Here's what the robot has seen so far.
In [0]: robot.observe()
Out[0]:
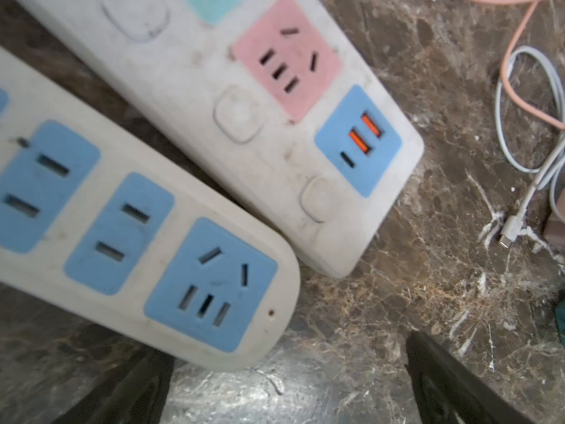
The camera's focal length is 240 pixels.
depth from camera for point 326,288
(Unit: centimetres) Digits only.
12.8
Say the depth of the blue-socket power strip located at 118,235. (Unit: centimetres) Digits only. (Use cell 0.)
7.2
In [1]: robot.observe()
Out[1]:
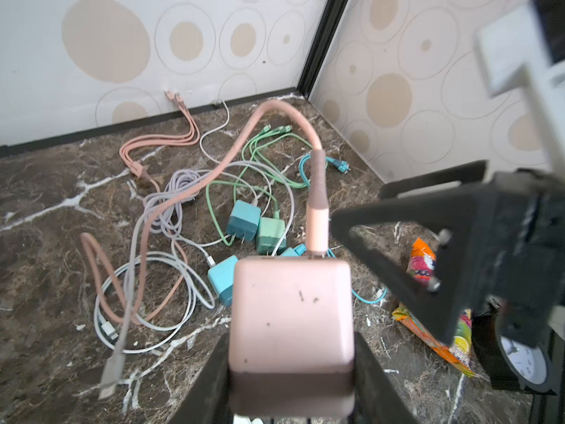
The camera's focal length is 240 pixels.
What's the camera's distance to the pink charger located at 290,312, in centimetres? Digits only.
7.3
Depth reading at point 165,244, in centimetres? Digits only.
32.0
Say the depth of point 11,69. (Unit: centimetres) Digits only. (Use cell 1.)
29.9
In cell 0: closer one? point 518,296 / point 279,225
point 279,225
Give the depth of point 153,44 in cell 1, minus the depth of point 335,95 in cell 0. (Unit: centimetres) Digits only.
27.6
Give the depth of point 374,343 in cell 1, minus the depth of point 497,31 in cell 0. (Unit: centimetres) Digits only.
15.1
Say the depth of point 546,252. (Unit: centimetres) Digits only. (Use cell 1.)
8.8
